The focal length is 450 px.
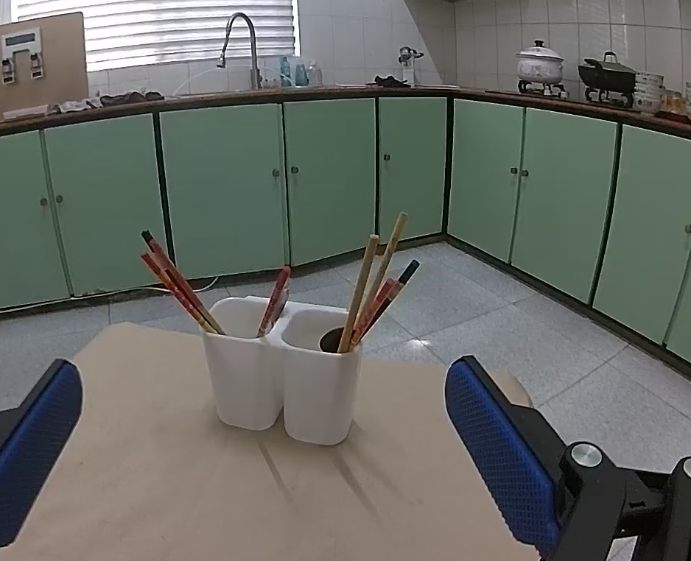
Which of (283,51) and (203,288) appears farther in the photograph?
(283,51)

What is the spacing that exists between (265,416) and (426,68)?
8.466ft

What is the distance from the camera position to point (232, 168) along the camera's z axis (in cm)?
164.3

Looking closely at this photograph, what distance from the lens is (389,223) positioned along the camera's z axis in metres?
2.13

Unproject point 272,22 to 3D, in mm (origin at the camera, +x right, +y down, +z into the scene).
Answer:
(-328, -1300, 2002)

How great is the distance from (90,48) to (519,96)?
1925mm

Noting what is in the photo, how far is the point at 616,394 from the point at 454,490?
1.14 meters

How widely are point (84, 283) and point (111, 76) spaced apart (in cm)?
98.7

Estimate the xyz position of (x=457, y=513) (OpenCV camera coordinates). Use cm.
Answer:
(10.6, 20.6, 35.5)

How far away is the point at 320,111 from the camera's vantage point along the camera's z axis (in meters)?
1.73

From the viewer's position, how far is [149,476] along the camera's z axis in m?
0.37

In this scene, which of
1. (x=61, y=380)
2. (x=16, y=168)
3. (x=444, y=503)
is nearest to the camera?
(x=61, y=380)

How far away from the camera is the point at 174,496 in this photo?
0.35 m

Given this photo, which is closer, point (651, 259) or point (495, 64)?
point (651, 259)

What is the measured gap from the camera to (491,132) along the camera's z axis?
1864 mm

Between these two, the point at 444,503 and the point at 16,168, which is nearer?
the point at 444,503

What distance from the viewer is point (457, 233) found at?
7.354ft

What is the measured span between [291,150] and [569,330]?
1.29 meters

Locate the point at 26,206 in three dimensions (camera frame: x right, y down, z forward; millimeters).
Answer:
(-1145, -249, 1330)

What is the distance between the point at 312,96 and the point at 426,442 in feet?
5.05

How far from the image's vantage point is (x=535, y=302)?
1.75m

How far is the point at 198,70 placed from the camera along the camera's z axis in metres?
1.92

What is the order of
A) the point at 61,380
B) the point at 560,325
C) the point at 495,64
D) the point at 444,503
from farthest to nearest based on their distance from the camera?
the point at 495,64 → the point at 560,325 → the point at 444,503 → the point at 61,380
